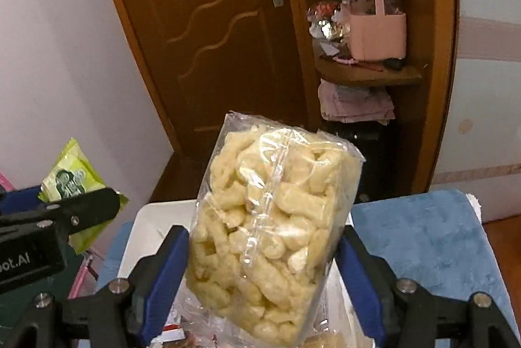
Query: Estimate depth: the bin at (x=137, y=244).
Result: about 0.38 meters
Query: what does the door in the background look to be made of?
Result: brown wood
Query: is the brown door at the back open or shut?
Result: looks shut
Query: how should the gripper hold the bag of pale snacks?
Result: gently, so the snacks don't get crushed
Query: Not the length, the width: how wide is the item at (x=275, y=230)?
Result: about 0.06 meters
